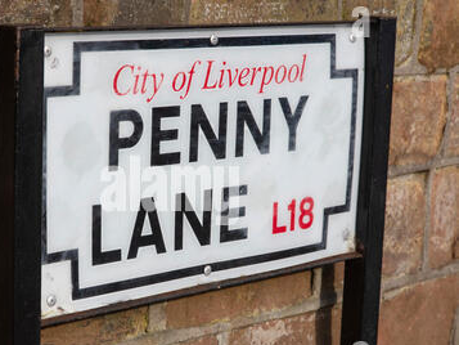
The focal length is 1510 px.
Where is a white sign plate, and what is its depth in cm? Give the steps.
Position in the image: (196, 158)
Edges: (44, 215), (363, 97)
Apparent size = √((363 − 44)² + (215 − 97)²) = 340 px
Real size ≈ 50.0 cm
Depth = focal length × real size / apparent size = 1510 × 50.0 / 340 = 222.1 cm
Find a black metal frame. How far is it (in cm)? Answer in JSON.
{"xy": [28, 207], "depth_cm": 203.1}
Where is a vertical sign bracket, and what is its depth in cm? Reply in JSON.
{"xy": [369, 210], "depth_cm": 245.3}
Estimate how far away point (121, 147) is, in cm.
213.0
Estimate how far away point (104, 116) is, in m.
2.102
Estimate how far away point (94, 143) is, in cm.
209.7
